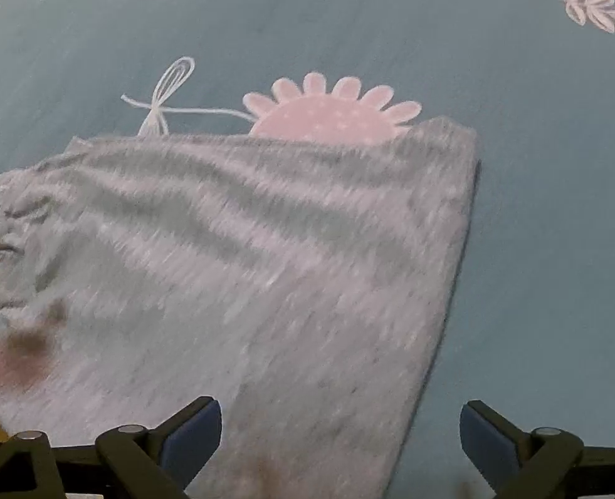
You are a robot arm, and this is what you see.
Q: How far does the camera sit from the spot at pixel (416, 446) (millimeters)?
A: Close to 204 mm.
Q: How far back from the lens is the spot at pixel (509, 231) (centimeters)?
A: Approximately 24.6 cm.
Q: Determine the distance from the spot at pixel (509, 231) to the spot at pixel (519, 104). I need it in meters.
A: Just about 0.106 m.
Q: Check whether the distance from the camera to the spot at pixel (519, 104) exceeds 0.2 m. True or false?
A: True.
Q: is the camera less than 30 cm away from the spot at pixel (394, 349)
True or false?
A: True.
